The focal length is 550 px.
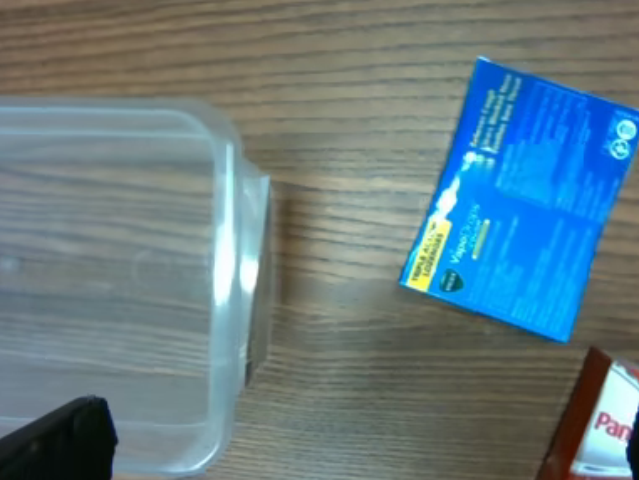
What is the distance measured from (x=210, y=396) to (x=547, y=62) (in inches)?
8.83

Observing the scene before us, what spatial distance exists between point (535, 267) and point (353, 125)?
117 millimetres

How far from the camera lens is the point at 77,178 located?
31.0cm

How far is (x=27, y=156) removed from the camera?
31.5 cm

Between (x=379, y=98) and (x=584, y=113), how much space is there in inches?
3.98

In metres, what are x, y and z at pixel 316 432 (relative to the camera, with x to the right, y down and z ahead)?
(-0.001, 0.101, 0.289)

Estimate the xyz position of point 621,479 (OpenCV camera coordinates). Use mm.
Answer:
(134, 106, 232)

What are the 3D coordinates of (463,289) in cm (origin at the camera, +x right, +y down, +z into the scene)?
(6.7, 2.3, 24.7)

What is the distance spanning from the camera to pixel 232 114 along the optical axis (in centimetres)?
29.6

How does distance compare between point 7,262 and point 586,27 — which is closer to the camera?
point 586,27

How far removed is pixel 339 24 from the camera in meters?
0.286

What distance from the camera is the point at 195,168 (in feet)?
0.979

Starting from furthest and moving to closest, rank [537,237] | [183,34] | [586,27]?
[183,34] → [586,27] → [537,237]

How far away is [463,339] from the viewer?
0.275 meters

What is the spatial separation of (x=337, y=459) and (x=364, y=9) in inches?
9.32

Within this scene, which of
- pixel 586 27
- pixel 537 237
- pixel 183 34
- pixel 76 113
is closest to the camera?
pixel 76 113

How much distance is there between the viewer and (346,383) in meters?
0.286

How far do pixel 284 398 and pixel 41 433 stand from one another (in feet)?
0.719

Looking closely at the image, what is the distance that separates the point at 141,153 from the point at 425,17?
6.63 inches

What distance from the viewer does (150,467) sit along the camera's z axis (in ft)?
0.647

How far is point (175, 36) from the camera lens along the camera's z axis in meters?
0.301

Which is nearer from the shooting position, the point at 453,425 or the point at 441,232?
the point at 441,232

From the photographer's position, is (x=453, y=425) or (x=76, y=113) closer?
(x=76, y=113)
